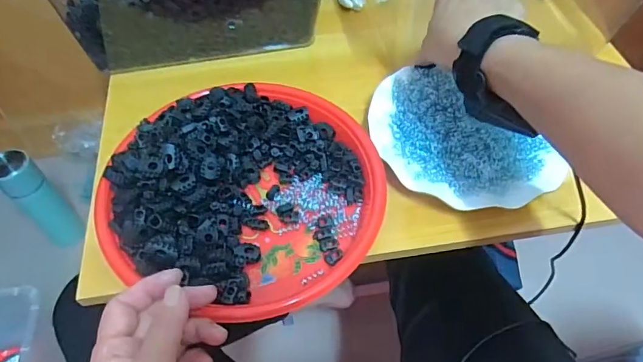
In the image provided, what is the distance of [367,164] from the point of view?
16.08 inches

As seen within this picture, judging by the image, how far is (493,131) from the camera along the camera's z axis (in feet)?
1.358

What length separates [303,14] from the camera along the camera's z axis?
498 millimetres

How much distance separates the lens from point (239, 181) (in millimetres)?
405

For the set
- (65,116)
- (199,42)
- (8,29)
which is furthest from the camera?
(65,116)

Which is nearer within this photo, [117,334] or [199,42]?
[117,334]

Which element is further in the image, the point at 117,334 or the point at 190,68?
the point at 190,68

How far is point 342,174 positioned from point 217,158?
0.114 meters

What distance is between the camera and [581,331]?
1.007 metres

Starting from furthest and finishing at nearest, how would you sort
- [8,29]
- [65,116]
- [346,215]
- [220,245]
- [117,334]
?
[65,116]
[8,29]
[346,215]
[220,245]
[117,334]

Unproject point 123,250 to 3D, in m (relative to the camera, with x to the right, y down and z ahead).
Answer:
(-0.155, 0.054, 0.350)

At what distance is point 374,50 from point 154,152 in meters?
0.293

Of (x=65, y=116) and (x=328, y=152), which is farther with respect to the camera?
(x=65, y=116)

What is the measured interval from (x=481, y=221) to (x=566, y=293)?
0.792m

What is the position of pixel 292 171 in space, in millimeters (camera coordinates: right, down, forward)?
(-27, -9, 416)

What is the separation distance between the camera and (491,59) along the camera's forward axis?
31.4 cm

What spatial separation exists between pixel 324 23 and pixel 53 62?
717 millimetres

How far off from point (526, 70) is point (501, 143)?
0.432 ft

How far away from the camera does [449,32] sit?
14.89 inches

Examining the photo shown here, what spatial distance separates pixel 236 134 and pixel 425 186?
17.9cm

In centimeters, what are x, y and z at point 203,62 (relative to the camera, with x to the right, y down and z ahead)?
(-13.9, -14.0, 52.7)

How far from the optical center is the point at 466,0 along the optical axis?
1.203 ft

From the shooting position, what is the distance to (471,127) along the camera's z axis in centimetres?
41.9
